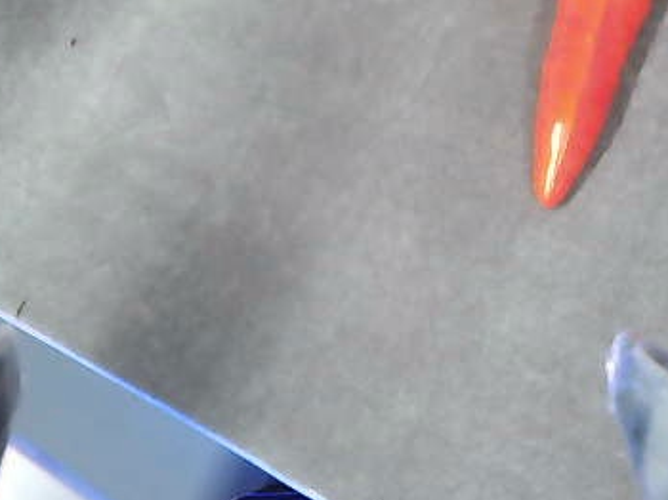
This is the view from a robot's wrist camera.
Give the 3D distance separating the spot at pixel 235,178 and the spot at pixel 79,338.
4.4 inches
How far from the camera would you say the spot at pixel 481,46 is?
15.4 inches
Can you see the carrot? Return a boolean.
true
